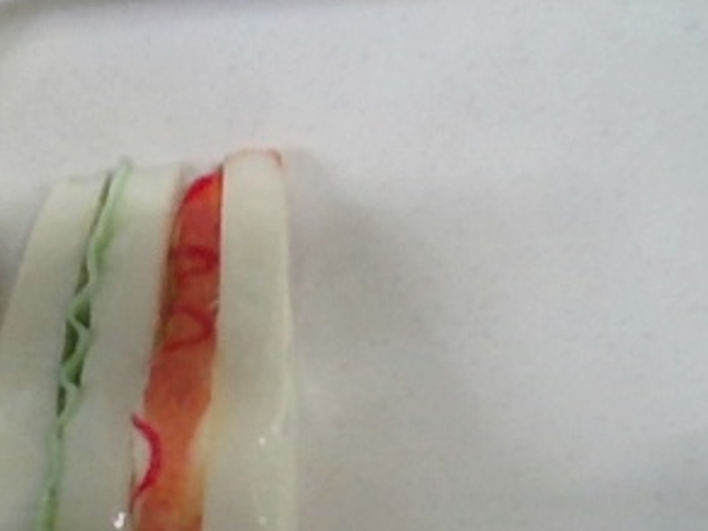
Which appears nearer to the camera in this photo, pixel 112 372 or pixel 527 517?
pixel 112 372

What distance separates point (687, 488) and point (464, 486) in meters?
0.045

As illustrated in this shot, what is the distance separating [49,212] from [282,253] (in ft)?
0.159

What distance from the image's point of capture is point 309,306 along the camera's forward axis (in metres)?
0.190

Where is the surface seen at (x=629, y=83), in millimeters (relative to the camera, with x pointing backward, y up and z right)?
(-184, 33, 50)

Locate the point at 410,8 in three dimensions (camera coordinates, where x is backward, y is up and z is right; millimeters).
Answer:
(-181, 47, 10)

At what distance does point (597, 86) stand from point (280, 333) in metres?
0.076

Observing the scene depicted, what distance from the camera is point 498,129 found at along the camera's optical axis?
0.185 metres

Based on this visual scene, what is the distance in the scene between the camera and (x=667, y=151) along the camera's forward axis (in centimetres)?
18.6

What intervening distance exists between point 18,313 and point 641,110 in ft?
0.394

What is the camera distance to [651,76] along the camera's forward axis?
0.184 m

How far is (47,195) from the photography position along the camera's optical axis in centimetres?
18.5

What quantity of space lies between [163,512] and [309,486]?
0.212 feet

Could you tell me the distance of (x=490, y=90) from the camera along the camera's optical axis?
184 mm

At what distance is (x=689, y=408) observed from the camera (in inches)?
7.65

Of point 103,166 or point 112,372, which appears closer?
point 112,372

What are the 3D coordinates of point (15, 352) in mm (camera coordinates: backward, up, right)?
(-155, -15, -58)

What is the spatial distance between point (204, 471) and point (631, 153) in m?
0.101

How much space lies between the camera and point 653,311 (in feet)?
0.626

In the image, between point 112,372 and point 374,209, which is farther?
point 374,209

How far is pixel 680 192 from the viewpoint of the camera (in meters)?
0.187
